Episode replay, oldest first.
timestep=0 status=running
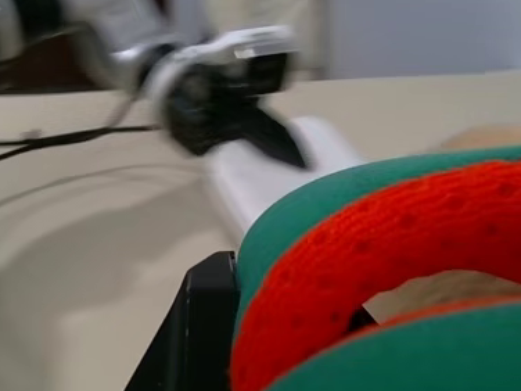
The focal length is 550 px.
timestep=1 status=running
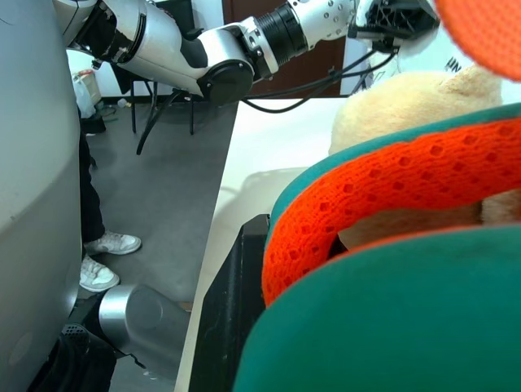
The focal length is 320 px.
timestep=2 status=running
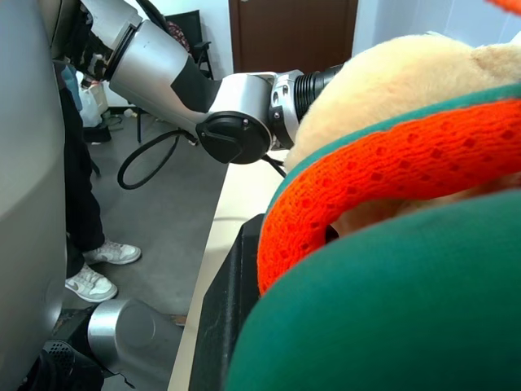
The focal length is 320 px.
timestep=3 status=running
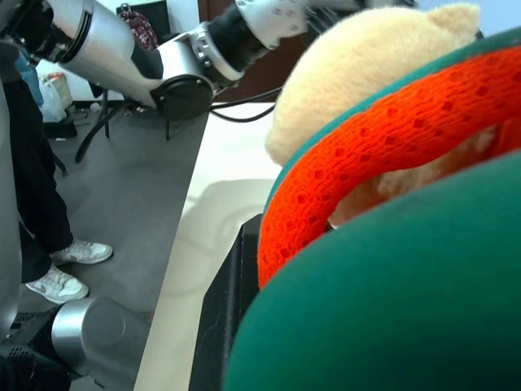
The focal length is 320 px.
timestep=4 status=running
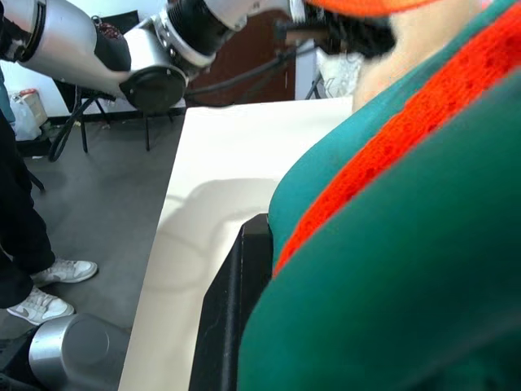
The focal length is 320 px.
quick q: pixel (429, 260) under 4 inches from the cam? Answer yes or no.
yes
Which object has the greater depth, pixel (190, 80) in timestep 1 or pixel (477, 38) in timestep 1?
pixel (190, 80) in timestep 1
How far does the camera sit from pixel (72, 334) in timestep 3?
about 13.5 inches
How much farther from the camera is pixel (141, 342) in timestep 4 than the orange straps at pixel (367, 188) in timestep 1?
7.8 inches
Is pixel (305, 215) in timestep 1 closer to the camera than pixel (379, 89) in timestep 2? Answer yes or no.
yes
